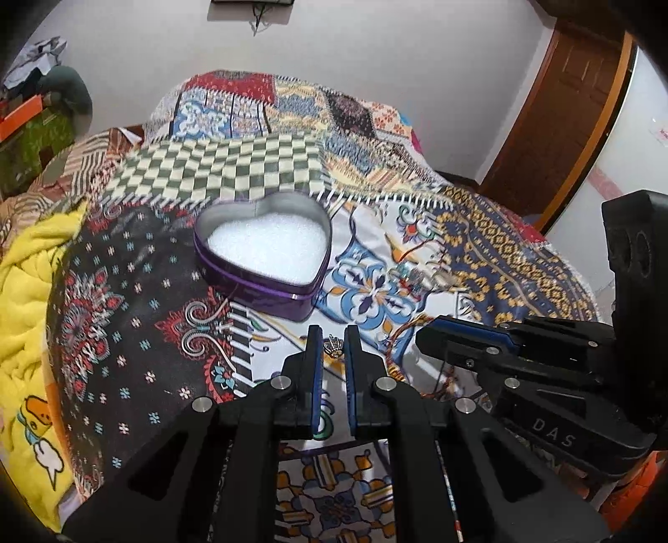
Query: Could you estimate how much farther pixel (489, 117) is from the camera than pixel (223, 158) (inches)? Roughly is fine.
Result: Around 51 inches
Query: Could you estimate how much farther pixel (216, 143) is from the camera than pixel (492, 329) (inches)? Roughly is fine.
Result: Around 5 inches
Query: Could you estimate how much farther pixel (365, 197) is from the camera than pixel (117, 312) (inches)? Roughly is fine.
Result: Around 5 inches
